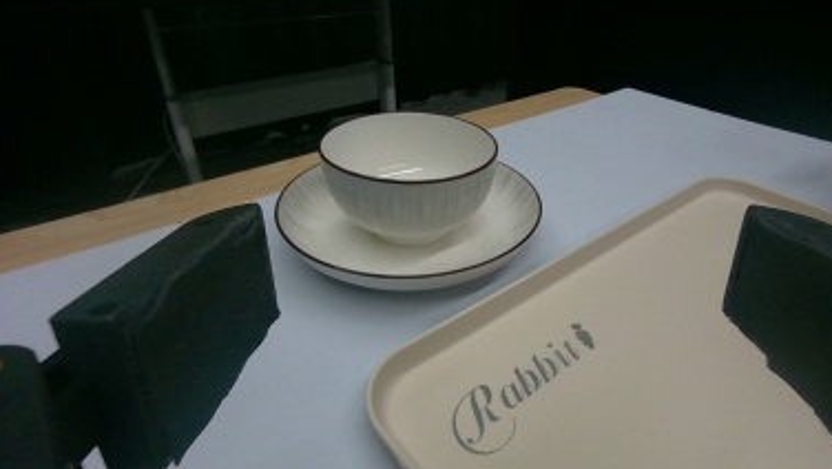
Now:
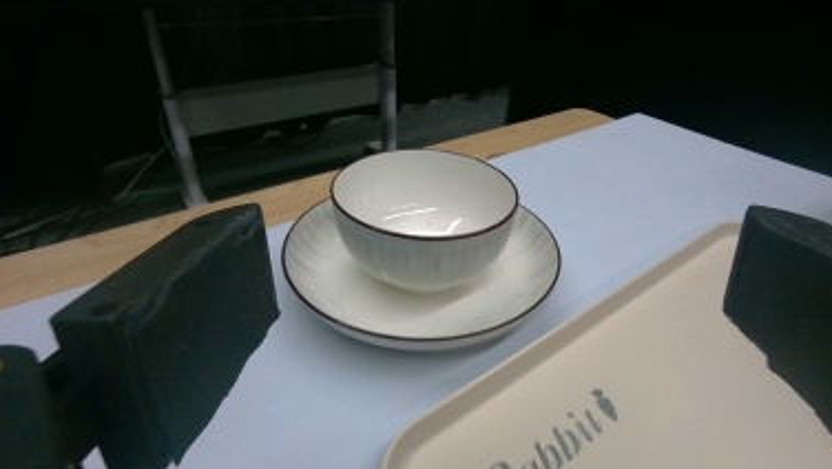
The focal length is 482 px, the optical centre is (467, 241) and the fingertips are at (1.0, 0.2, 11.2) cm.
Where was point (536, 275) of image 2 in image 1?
[519, 226]
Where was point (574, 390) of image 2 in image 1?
[553, 324]
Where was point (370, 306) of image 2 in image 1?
[361, 255]
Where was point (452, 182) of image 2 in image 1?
[434, 138]
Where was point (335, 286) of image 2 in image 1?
[328, 240]
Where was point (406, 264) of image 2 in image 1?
[390, 211]
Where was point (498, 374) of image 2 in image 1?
[478, 311]
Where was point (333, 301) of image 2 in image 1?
[325, 253]
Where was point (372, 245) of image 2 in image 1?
[358, 196]
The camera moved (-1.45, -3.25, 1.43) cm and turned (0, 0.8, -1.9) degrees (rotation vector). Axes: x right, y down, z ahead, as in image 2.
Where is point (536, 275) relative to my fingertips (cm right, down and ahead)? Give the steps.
Same point in image 1: (519, 226)
Lens distortion: small
Corrected for the turn = (519, 226) rotated by (0, -0.8, 1.9) degrees = (513, 228)
Parallax in y = 228 - 275 = -47 px
Pixels from centre = 228 - 241 = -13 px
Depth = (focal length * move down - pixels from centre * move ahead) / parallax = (482 * (-3.25) - (-13) * 1.43) / (-47) = (-1566.5 - (-18.59)) / (-47) = -1547.91 / (-47) = 32.9 cm
Right of the camera = (x - centre x) * depth / focal length = (536 - 467) * 32.9 / 482 = 4.7 cm
Down from the camera = (y - centre y) * depth / focal length = (275 - 241) * 32.9 / 482 = 2.3 cm
From the fingertips = (right, down, depth) - fingertips = (4.7, 2.3, 32.9) - (1.0, 0.2, 11.2) = (3.7, 2.1, 21.7) cm
Would closing now pinch that exact spot? no
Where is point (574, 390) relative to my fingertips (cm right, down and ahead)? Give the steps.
Same point in image 1: (553, 324)
Lens distortion: small
Corrected for the turn = (553, 324) rotated by (0, -0.8, 1.9) degrees = (543, 326)
Parallax in y = 326 - 390 = -64 px
Pixels from centre = 326 - 241 = 85 px
Depth = (focal length * move down - pixels from centre * move ahead) / parallax = (482 * (-3.25) - 85 * 1.43) / (-64) = (-1566.5 - 121.55) / (-64) = -1688.05 / (-64) = 26.4 cm
Right of the camera = (x - centre x) * depth / focal length = (574 - 467) * 26.4 / 482 = 5.9 cm
Down from the camera = (y - centre y) * depth / focal length = (390 - 241) * 26.4 / 482 = 8.2 cm
From the fingertips = (right, down, depth) - fingertips = (5.9, 8.2, 26.4) - (1.0, 0.2, 11.2) = (4.9, 8.0, 15.2) cm
Would closing now pinch that exact spot? no
